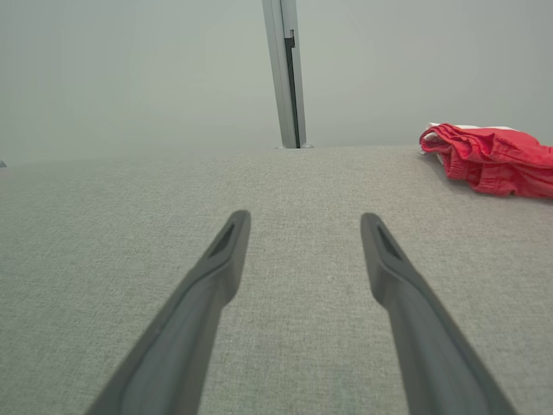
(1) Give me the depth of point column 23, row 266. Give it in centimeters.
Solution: Around 27 centimeters.
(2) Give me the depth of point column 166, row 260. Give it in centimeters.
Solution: Around 24 centimeters.
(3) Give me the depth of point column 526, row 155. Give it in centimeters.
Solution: Around 22 centimeters.
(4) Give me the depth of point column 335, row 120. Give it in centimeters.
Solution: Around 66 centimeters.
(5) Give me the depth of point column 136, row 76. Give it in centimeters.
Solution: Around 69 centimeters.
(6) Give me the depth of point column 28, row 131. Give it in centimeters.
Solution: Around 87 centimeters.
